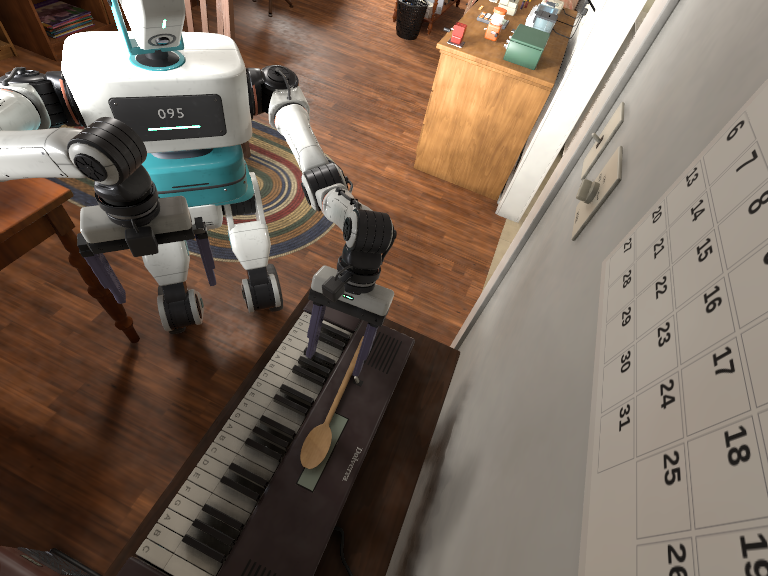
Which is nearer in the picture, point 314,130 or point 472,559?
point 472,559

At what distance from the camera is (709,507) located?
7.22 inches

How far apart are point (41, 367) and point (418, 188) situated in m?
2.02

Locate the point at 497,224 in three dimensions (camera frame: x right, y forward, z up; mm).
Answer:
(683, 2403, 382)

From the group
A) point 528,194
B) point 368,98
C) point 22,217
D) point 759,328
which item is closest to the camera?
point 759,328

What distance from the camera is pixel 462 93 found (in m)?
2.16

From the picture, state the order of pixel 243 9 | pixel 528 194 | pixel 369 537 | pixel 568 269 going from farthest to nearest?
pixel 243 9
pixel 528 194
pixel 369 537
pixel 568 269

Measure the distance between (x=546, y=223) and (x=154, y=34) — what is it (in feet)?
2.69

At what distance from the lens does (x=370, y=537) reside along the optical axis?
0.72 metres

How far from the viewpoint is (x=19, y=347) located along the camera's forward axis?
1513mm

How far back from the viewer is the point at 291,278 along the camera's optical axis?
1914 millimetres

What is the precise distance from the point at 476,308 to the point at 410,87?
263.2 cm

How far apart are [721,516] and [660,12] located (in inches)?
28.78

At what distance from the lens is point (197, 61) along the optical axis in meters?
0.82

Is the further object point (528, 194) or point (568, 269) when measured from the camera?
point (528, 194)

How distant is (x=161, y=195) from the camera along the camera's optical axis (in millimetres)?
965

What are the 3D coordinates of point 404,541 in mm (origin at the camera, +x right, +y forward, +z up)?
(45, 886, -562)

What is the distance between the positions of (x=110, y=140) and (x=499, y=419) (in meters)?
0.61

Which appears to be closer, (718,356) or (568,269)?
(718,356)

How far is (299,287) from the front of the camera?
1889 millimetres

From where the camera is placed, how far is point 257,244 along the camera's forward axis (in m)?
1.32

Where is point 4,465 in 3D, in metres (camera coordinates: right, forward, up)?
(-1.219, 1.282, -0.570)

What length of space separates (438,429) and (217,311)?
112.6 cm
